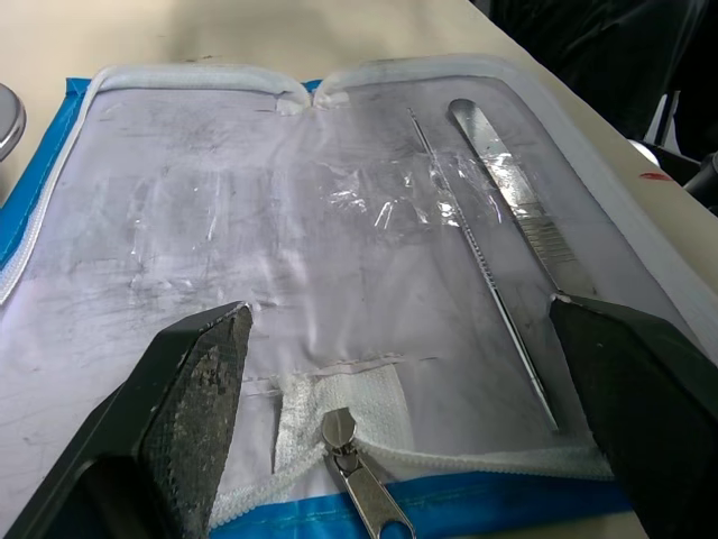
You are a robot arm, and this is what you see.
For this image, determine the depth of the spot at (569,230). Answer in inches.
4.8 inches

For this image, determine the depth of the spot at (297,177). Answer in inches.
5.4 inches

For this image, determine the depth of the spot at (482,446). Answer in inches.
3.2 inches

